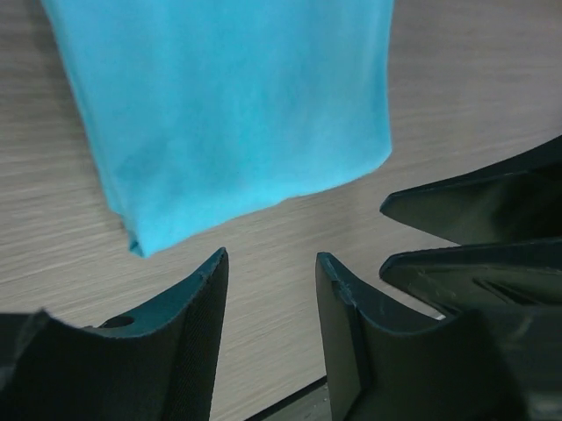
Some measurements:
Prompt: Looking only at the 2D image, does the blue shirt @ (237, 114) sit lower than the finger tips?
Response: No.

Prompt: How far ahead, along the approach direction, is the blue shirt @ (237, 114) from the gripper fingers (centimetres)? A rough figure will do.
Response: 10 cm ahead.

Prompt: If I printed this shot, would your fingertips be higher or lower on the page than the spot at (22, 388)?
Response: In the shot, the fingertips appear higher than the spot at (22, 388).

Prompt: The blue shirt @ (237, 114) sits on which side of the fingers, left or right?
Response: Left, I think.

